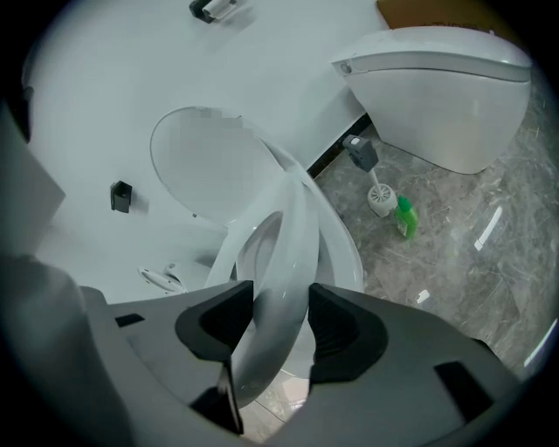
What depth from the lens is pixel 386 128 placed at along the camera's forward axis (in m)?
0.452

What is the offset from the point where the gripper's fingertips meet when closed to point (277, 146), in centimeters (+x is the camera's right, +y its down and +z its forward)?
(-0.3, -27.5, 26.7)

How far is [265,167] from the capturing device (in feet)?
1.271

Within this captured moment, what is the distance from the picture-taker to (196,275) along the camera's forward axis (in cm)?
84.9

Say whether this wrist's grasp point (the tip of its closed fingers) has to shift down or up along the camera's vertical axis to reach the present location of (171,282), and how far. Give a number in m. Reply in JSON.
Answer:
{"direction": "down", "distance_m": 0.385}

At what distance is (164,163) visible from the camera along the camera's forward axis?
332 millimetres

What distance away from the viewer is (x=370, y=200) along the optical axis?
1.548ft

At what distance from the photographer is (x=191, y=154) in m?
0.335

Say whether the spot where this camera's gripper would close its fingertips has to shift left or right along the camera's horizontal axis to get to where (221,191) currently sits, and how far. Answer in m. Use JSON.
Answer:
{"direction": "left", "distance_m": 0.190}

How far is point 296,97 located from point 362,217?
0.664 metres

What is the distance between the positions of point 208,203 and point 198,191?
5.4 centimetres

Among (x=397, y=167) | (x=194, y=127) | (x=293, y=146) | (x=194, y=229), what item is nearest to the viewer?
(x=194, y=127)

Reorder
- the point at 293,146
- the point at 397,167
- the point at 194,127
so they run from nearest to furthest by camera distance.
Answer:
the point at 194,127, the point at 397,167, the point at 293,146

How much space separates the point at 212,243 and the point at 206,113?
99.3 centimetres

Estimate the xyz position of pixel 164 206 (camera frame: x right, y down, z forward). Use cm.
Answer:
(-76.5, -8.3, 70.8)

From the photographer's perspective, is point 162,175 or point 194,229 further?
point 194,229

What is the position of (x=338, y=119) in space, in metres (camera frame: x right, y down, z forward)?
(0.333, -0.575, 0.618)

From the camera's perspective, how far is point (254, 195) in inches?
17.10

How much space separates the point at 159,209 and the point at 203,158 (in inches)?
27.17

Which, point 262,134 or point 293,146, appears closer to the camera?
point 262,134

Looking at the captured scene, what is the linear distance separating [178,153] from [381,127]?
33.96 inches

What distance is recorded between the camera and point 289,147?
68.9 centimetres

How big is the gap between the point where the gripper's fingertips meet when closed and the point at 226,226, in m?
0.426

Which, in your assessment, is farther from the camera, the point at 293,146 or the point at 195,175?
the point at 293,146

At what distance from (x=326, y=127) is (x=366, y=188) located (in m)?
0.408

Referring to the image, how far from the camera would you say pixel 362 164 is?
0.312 metres

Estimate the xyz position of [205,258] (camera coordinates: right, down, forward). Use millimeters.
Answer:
(-731, 391, 1164)
